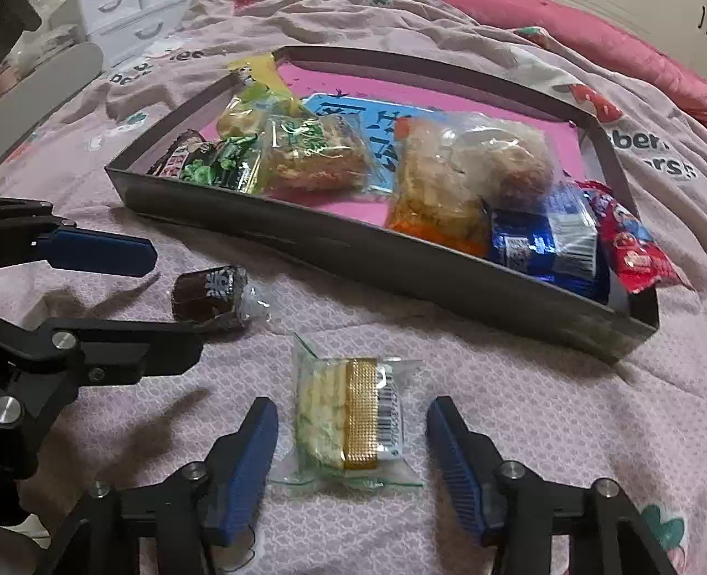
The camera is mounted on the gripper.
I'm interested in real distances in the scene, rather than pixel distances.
How far is it from the point at (556, 424) over to the point at (361, 368)? Tell me briefly.
Answer:
About 0.081 m.
The point at (556, 424) closer than 0.15 m to the lens? (yes/no)
Answer:
Yes.
Depth of the point at (341, 410) from the viewer? Tell me briefly.
Answer:
Approximately 0.097 m.
